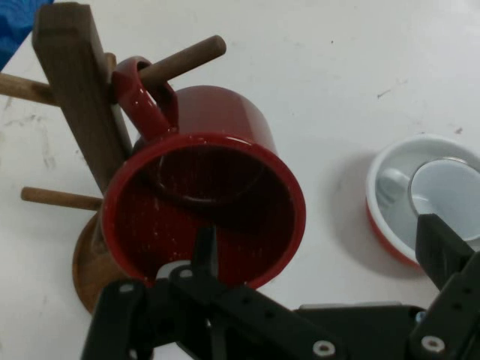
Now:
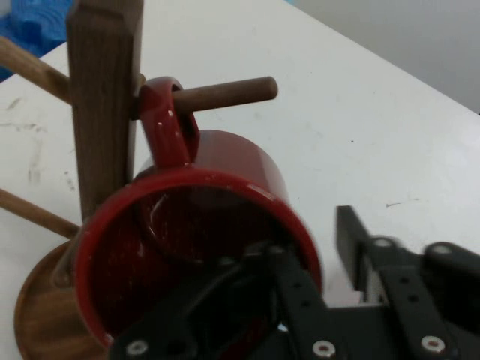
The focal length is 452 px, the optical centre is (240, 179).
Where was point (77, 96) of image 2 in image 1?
[62, 100]
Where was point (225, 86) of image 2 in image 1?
[180, 55]
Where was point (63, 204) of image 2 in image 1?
[83, 181]
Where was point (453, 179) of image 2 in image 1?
[437, 52]
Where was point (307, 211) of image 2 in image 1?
[303, 124]
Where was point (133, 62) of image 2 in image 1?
[97, 61]
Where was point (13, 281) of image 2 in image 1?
[65, 256]
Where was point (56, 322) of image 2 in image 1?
[112, 280]
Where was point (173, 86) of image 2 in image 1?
[139, 65]
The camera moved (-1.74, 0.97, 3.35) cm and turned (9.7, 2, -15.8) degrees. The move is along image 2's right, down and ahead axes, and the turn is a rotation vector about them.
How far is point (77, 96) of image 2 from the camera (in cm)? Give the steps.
In image 1: (62, 100)
Lens distortion: small
With the camera's turn undone = (62, 100) rotated by (-9.7, -2, 15.8) degrees = (66, 129)
Disparity in y = 129 - 96 = 33 px
Pixels from centre = 129 - 179 = -50 px
Depth = (focal length · move down - pixels from centre · move ahead) / disparity = (452 · 0.97 - (-50) · 3.35) / 33 = (438.44 - (-167.5)) / 33 = 605.94 / 33 = 18.4 cm
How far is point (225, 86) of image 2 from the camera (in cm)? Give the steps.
In image 1: (180, 55)
Lens distortion: small
With the camera's turn undone = (180, 55) rotated by (-9.7, -2, 15.8) degrees = (191, 120)
Disparity in x = 191 - 225 = -34 px
Pixels from centre = 191 - 240 = -49 px
Depth = (focal length · move right - pixels from centre · move ahead) / disparity = (452 · (-1.74) - (-49) · 3.35) / (-34) = (-786.48 - (-164.15)) / (-34) = -622.33 / (-34) = 18.3 cm
